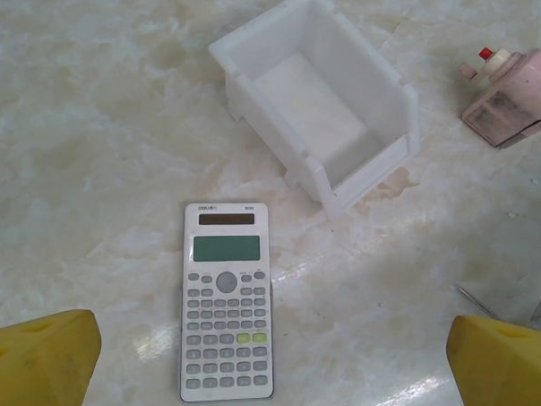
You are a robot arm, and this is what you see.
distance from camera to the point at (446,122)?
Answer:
0.389 meters
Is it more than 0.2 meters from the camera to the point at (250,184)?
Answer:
yep
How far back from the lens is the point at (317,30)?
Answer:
0.343 meters
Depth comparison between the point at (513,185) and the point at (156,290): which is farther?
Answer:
the point at (513,185)
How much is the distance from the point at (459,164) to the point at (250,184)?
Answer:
0.227 meters
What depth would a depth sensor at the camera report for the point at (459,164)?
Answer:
0.378 meters
